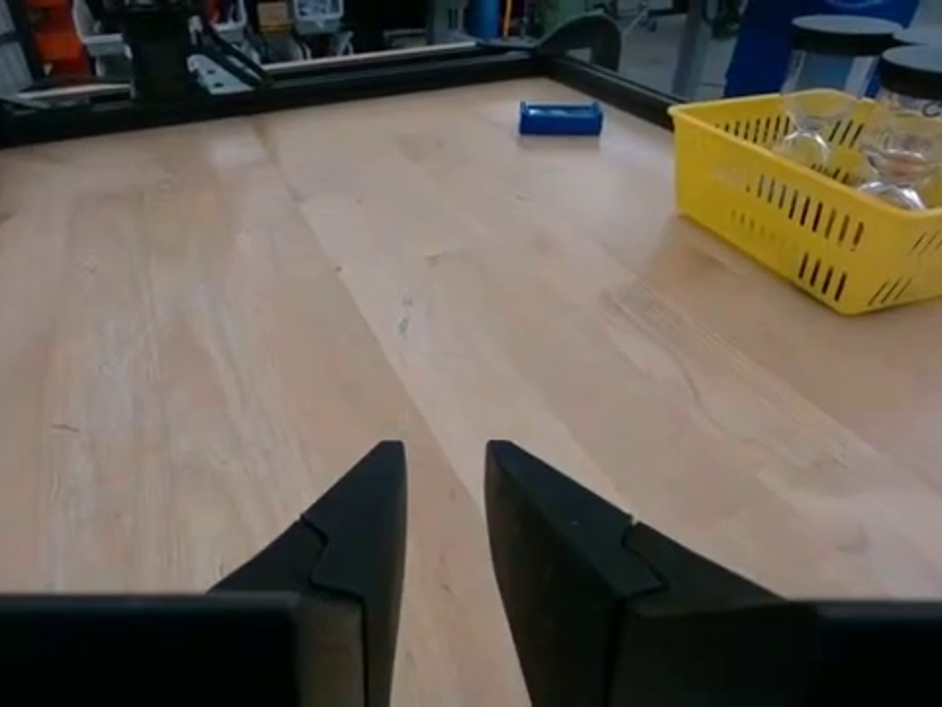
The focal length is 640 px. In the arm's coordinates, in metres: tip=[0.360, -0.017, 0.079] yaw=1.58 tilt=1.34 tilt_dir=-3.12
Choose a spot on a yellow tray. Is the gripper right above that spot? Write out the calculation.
Yellow tray: at (874, 256)
Where the gripper would land: below the image
Gap right in the image ≈ 0.189 m
Gap up in the image ≈ 0.158 m
Image right, in the arm's axes = (cos(yaw), sin(yaw)) = (cos(1.58), sin(1.58)) = (-0.009, 1.000)
Image up, in the arm's axes = (-sin(yaw), cos(yaw)) = (-1.000, -0.009)
Move = gap right · image right + gap up · image up = 0.189 · (-0.009, 1.000) + 0.158 · (-1.000, -0.009) = (-0.160, 0.188) m
Target = tip + move = (0.360, -0.017) + (-0.160, 0.188) = (0.200, 0.171) m
Length of the move = √((-0.160)² + 0.188²) = 0.247 m
Lined up (within 0.02 m)? 0.247 ≥ 0.02, so no
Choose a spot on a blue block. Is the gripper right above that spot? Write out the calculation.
Blue block: at (546, 118)
Where the gripper would land: below the image
Gap right in the image ≈ 0.110 m
Gap up in the image ≈ 0.423 m
Image right, in the arm's axes = (cos(yaw), sin(yaw)) = (cos(1.58), sin(1.58)) = (-0.009, 1.000)
Image up, in the arm's axes = (-sin(yaw), cos(yaw)) = (-1.000, -0.009)
Move = gap right · image right + gap up · image up = 0.110 · (-0.009, 1.000) + 0.423 · (-1.000, -0.009) = (-0.424, 0.106) m
Target = tip + move = (0.360, -0.017) + (-0.424, 0.106) = (-0.064, 0.089) m
Length of the move = √((-0.424)² + 0.106²) = 0.437 m
Lined up (within 0.02 m)? 0.437 ≥ 0.02, so no
